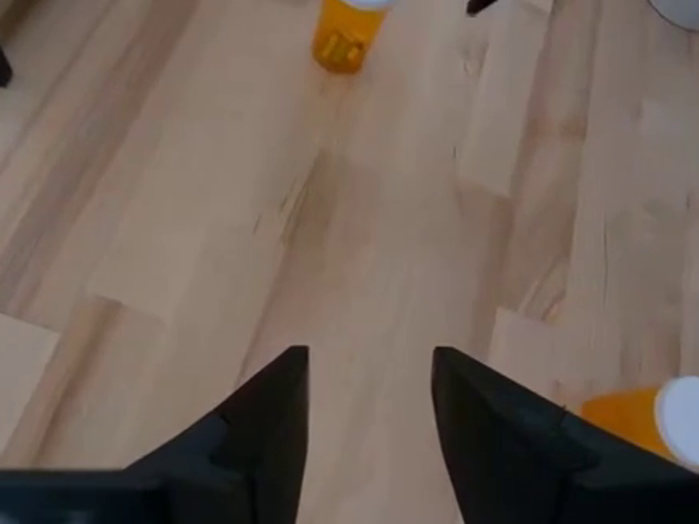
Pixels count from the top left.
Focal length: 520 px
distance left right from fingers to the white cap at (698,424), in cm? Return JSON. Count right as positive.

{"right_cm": 17.9}

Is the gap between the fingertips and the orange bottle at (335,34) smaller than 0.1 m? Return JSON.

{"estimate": false}

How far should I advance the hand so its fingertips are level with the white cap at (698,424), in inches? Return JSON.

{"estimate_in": 5.0}

